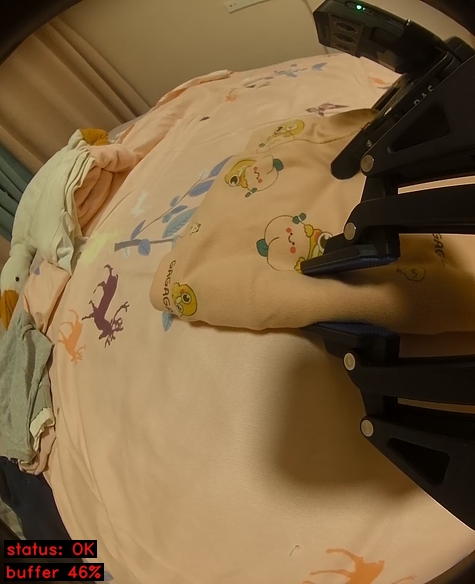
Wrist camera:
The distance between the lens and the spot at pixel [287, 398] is 10.5 cm.
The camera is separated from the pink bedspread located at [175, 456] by 11.2 cm.
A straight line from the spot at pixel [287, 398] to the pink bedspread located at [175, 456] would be 8.5 cm long.
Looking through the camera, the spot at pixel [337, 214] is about 12.3 cm away.
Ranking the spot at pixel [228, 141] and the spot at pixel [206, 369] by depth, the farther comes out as the spot at pixel [228, 141].
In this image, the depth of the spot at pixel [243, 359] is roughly 12.5 cm.
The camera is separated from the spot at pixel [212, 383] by 12.6 cm.
